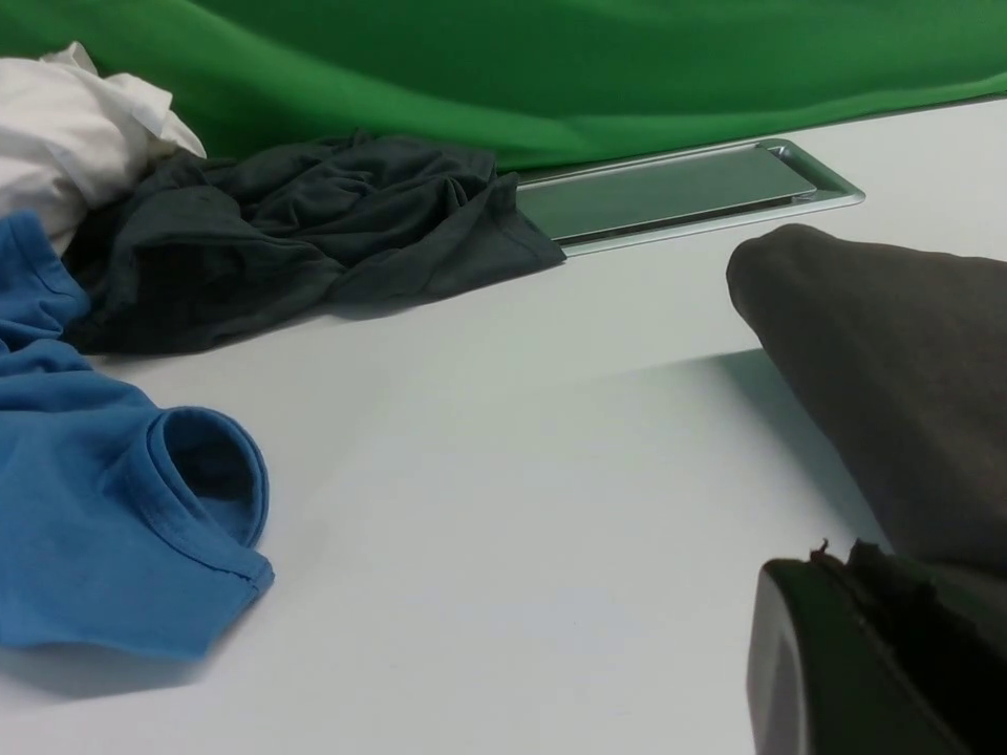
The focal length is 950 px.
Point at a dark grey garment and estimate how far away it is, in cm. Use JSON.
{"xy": [305, 240], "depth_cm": 51.0}
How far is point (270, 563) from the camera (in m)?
0.342
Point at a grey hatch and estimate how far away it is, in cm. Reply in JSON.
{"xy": [672, 194], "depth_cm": 59.0}
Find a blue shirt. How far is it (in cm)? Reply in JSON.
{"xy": [13, 482], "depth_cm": 34.6}
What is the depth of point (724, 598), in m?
0.316
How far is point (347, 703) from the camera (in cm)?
29.9
